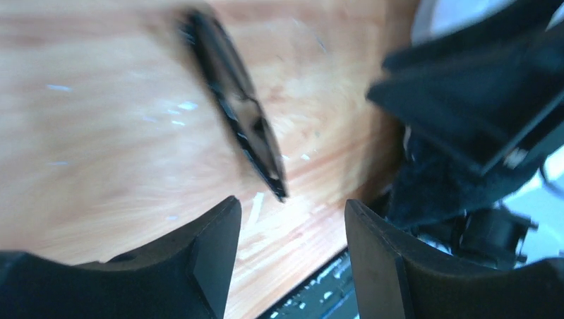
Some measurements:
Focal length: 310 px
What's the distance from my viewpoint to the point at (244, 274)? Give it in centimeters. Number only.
27.1
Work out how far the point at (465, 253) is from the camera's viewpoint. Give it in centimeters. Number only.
39.9
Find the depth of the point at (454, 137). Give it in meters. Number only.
0.172
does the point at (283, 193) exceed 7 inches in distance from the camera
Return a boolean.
True
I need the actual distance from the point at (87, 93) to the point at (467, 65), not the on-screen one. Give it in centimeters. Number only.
20.0
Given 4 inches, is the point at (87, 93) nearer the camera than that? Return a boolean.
False
